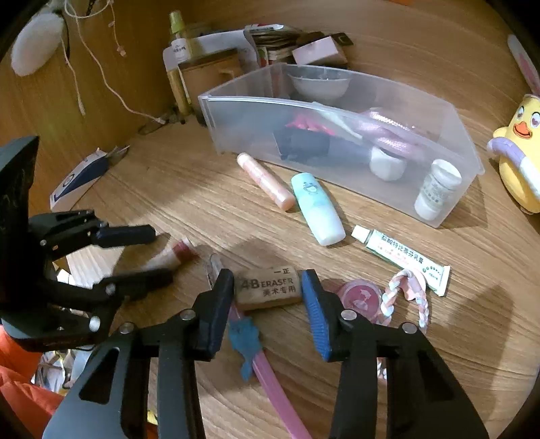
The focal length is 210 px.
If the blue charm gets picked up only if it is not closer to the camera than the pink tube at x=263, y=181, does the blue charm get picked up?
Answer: no
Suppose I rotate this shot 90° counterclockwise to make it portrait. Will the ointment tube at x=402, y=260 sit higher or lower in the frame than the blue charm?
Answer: higher
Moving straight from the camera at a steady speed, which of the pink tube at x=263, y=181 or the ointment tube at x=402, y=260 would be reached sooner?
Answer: the ointment tube
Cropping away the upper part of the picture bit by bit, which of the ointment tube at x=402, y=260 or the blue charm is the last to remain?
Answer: the blue charm
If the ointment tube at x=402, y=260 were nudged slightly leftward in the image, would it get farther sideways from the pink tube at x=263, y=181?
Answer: no
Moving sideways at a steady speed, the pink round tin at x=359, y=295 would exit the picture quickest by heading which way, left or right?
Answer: right
